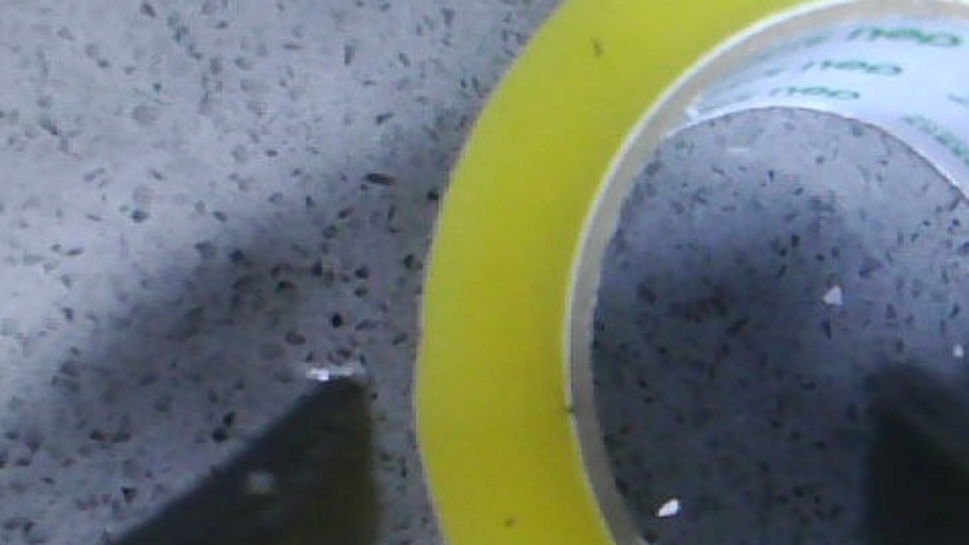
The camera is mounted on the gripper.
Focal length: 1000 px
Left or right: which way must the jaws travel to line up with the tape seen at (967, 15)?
right
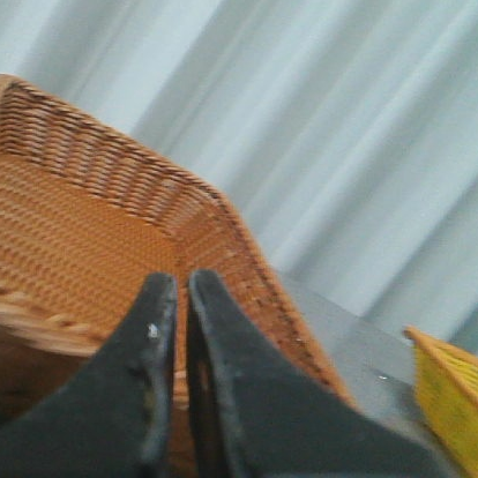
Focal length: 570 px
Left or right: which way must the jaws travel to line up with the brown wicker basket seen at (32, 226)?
left
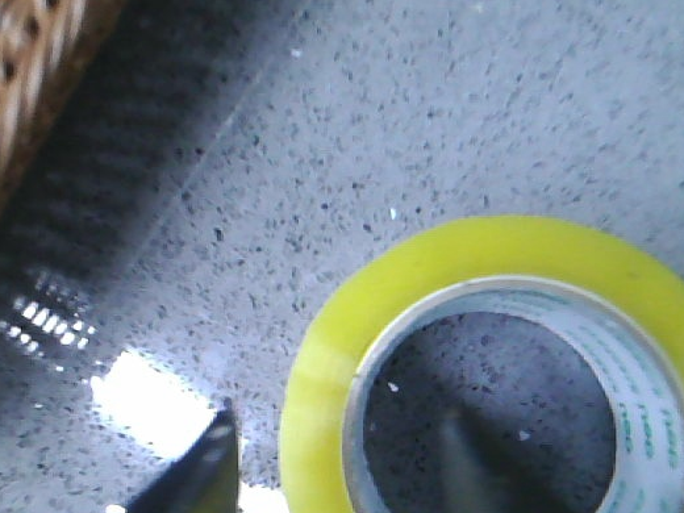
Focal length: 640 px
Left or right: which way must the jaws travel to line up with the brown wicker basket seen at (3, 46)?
left
